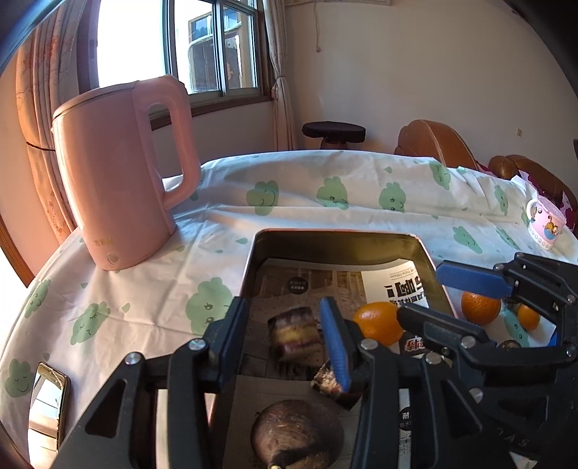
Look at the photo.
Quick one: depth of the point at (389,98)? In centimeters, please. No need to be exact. ~170 centimeters
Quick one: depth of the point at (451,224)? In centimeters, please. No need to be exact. ~26 centimeters
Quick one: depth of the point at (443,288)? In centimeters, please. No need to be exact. ~13 centimeters
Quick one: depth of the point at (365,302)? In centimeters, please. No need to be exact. ~18 centimeters
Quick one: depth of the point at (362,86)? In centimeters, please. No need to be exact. ~173 centimeters
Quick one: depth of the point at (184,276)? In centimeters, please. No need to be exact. ~21 centimeters
